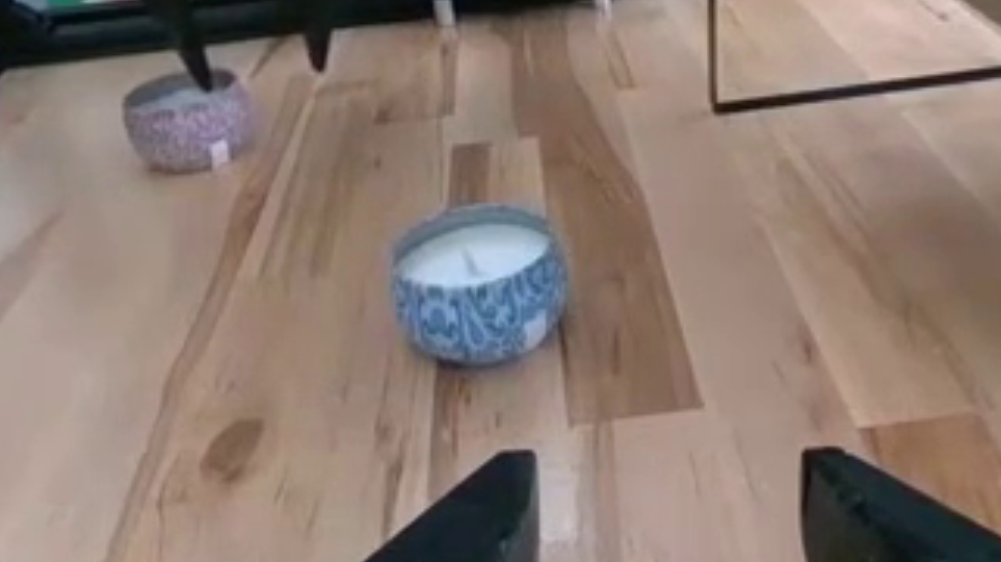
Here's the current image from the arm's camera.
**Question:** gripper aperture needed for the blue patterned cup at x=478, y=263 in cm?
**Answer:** 5.9

